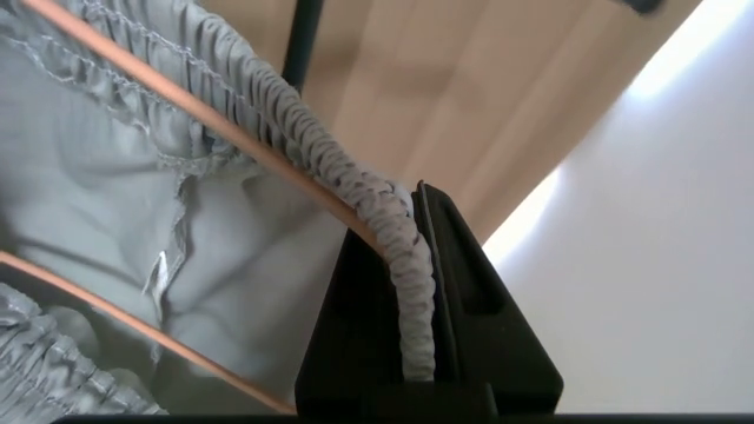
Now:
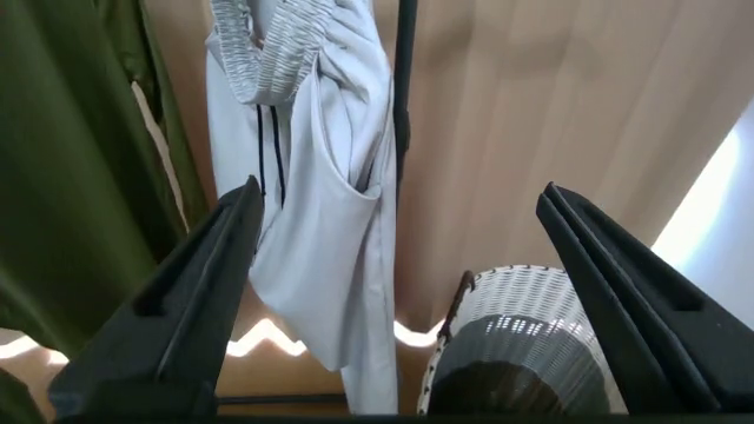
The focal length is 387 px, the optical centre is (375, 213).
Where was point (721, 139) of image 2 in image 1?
[549, 171]
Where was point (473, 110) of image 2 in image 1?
[348, 127]
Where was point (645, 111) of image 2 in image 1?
[501, 142]
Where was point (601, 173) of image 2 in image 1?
[456, 185]
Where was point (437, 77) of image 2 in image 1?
[313, 93]
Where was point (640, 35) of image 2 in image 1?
[511, 79]
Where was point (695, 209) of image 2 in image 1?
[521, 224]
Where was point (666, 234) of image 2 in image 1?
[497, 239]
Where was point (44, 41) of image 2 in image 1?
out of view
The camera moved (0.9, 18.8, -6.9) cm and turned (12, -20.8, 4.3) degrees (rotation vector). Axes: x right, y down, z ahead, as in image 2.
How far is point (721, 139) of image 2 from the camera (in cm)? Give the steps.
In image 1: (549, 171)
Lens distortion: small
Without the rotation = (549, 171) rotated by (-12, 20.8, -4.3) degrees = (759, 230)
Shift in y = 230 - 139 = 91 px
Pixels from centre = 230 - 213 = 17 px
Depth = (focal length * move down - pixels from centre * move ahead) / shift = (387 * 18.8 - 17 * (-6.9)) / 91 = (7275.6 - (-117.3)) / 91 = 7392.9 / 91 = 81.2 cm
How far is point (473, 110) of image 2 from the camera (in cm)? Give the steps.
In image 1: (348, 127)
Lens distortion: small
Without the rotation = (348, 127) rotated by (-12, 20.8, -4.3) degrees = (488, 205)
Shift in y = 205 - 110 = 95 px
Pixels from centre = 205 - 213 = -8 px
Depth = (focal length * move down - pixels from centre * move ahead) / shift = (387 * 18.8 - (-8) * (-6.9)) / 95 = (7275.6 - 55.2) / 95 = 7220.4 / 95 = 76.0 cm
